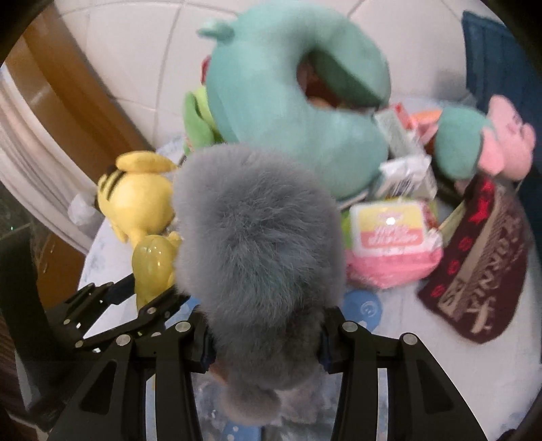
Depth comparison of the spot at pixel x=321, y=231 and the spot at pixel x=151, y=74: the farther is the spot at pixel x=151, y=74.
By my estimate, the spot at pixel x=223, y=91 is fifteen centimetres from the camera.
By my estimate, the spot at pixel x=402, y=331 is seventeen centimetres from the camera.
